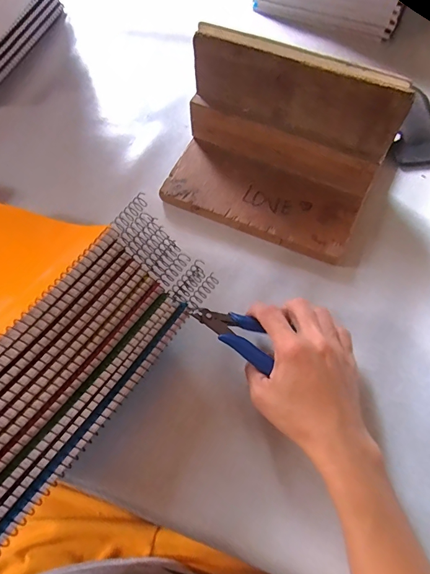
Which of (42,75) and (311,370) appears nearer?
(311,370)

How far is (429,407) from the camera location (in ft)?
1.043

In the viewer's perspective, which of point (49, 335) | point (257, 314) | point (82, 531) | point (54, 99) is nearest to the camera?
point (49, 335)

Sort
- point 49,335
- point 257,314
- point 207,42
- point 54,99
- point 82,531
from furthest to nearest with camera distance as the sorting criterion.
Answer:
point 54,99, point 82,531, point 207,42, point 257,314, point 49,335

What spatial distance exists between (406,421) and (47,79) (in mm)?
591

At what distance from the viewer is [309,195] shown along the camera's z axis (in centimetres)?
39.8

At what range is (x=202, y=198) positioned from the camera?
0.402 m

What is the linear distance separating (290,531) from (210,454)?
0.083 meters

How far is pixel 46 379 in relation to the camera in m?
0.255

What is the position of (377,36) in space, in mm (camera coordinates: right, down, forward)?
(230, -355, 523)

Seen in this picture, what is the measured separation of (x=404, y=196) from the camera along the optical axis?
1.366 ft

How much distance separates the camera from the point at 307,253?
377mm

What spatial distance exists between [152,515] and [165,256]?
0.688ft

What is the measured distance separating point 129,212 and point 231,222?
0.124m

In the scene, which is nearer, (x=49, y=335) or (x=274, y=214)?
(x=49, y=335)

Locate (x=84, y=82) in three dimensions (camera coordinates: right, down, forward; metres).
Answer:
(-0.182, -0.285, 0.513)

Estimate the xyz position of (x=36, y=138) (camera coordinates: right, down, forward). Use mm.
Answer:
(-227, -188, 467)

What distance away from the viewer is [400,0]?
483mm

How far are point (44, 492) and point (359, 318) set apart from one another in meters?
0.294

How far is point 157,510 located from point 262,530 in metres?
0.084

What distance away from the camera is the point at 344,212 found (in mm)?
385

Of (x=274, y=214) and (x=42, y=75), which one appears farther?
(x=42, y=75)

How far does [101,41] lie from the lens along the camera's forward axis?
0.669 m
